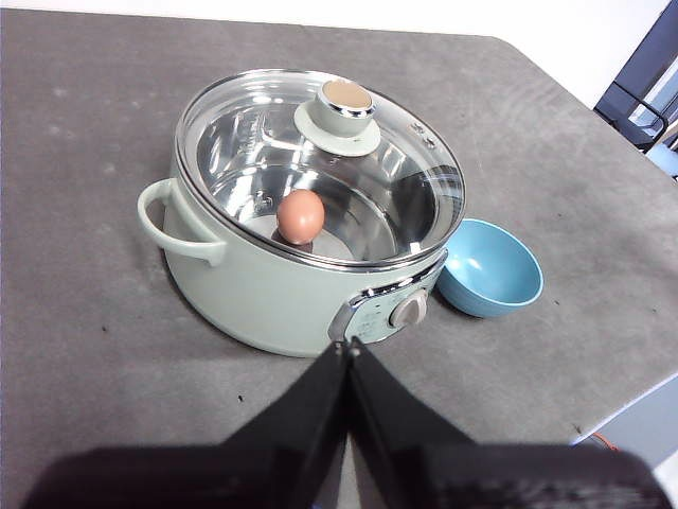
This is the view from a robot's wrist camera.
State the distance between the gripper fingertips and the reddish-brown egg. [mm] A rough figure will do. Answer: 293
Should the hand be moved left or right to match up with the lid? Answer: right
